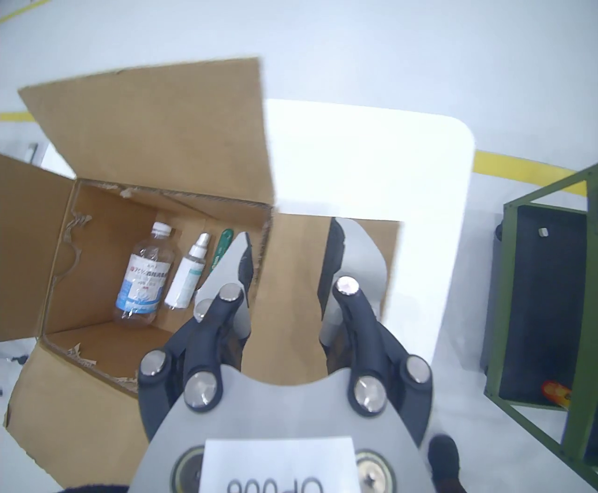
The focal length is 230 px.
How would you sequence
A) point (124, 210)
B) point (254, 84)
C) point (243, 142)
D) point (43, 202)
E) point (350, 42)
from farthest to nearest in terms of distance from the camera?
1. point (350, 42)
2. point (124, 210)
3. point (43, 202)
4. point (243, 142)
5. point (254, 84)

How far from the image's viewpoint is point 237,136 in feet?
0.59

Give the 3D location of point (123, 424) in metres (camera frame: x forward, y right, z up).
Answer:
(0.220, -0.176, -0.198)

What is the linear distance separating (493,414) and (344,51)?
5.630 feet

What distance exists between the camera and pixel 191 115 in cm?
17.8

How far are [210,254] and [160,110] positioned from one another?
26.6 centimetres

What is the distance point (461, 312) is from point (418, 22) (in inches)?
54.82

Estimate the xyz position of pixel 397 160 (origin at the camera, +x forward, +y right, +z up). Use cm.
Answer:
(35.5, 17.2, 12.4)

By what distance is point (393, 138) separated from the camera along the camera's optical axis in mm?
361

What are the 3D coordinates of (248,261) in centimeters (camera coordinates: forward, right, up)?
(11.0, -2.1, -1.1)

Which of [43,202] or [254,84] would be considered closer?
[254,84]

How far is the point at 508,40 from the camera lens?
3.026 ft

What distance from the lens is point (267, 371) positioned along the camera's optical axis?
7.68 inches

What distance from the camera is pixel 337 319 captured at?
0.08m

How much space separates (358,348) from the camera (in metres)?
0.07

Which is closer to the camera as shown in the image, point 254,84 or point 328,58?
point 254,84

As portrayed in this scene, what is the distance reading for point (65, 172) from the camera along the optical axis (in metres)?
0.53

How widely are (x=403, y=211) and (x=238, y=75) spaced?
297mm

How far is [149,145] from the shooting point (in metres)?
0.21

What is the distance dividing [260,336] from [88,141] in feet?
0.91

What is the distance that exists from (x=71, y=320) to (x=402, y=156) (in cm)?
57.3

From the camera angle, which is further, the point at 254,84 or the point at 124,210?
the point at 124,210

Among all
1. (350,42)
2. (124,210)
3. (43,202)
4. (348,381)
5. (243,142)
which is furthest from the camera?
(350,42)
